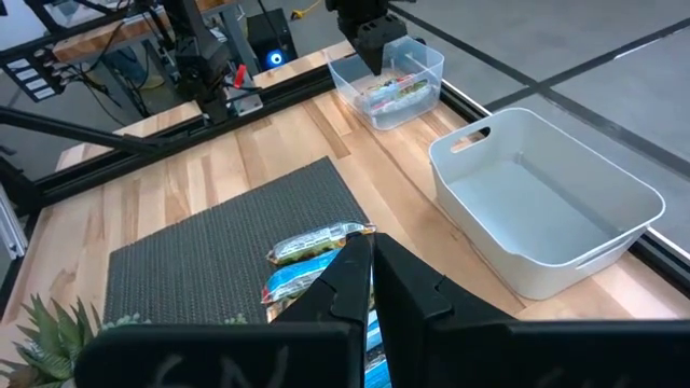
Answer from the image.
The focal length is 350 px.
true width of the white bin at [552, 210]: 20cm.
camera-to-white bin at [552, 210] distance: 41cm.
